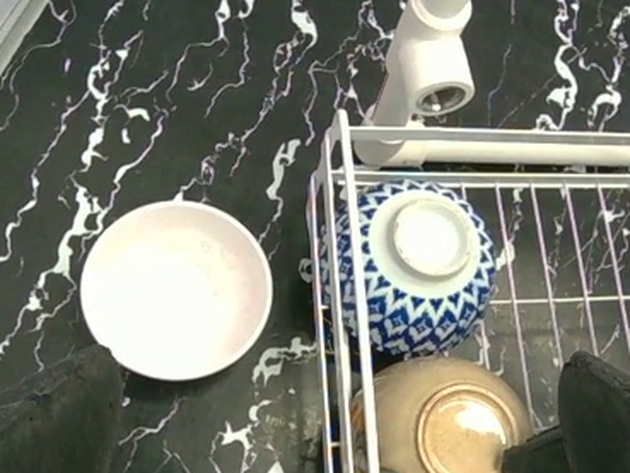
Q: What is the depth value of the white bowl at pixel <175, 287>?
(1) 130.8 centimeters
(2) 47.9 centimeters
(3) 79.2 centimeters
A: 2
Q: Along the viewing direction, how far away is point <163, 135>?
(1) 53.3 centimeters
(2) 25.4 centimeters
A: 1
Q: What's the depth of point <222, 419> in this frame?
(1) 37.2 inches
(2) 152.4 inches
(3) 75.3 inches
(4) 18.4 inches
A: 4
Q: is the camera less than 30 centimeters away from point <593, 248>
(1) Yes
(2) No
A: 2
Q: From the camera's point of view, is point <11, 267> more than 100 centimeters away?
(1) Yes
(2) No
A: 2
